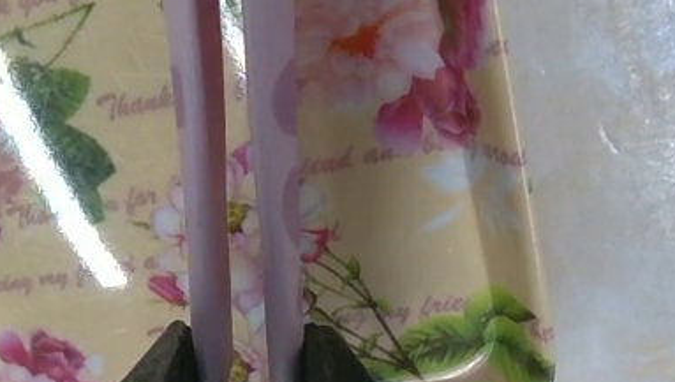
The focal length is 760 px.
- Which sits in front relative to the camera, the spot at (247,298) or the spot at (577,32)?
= spot at (577,32)
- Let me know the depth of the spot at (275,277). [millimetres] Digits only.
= 128
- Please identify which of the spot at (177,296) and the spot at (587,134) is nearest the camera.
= spot at (587,134)
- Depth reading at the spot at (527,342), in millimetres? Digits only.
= 150
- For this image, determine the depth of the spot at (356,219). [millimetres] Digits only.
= 153
